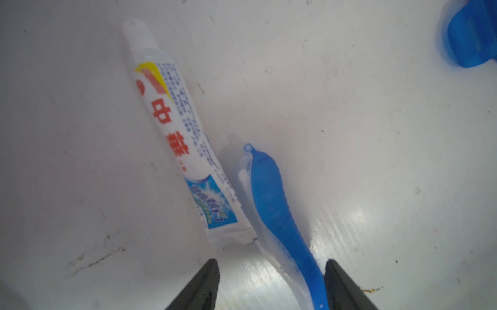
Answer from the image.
Under 2 cm from my fingertips to the brush seen at (269,193)?
no
For the fingertips to meet the tube seen at (174,128), what sideways, vertical and forward/back shift is required, in cm? Use signs: + is right and up and forward.
-4.0, 6.7, 1.4
